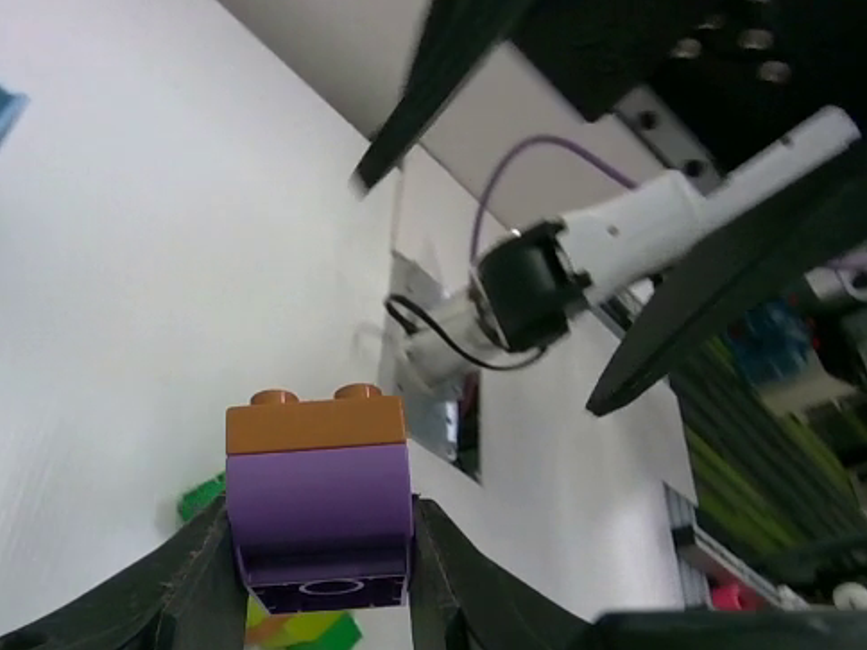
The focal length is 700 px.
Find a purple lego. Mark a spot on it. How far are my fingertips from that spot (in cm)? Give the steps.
Where the fingertips would meet: at (329, 512), depth ≈ 14.9 cm
Purple lego: at (321, 518), depth ≈ 12.1 cm
Forward = object depth − fingertip depth = 12.1 − 14.9 = -2.8 cm
Right of the fingertips ≈ 0.0 cm
Down from the fingertips ≈ -0.2 cm
Total distance = √(forward² + right² + down²) = √((-2.8)² + 0.0² + (-0.2)²) = 2.8 cm
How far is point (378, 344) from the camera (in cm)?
61.0
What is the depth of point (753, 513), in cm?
356.3
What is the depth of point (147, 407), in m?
0.42
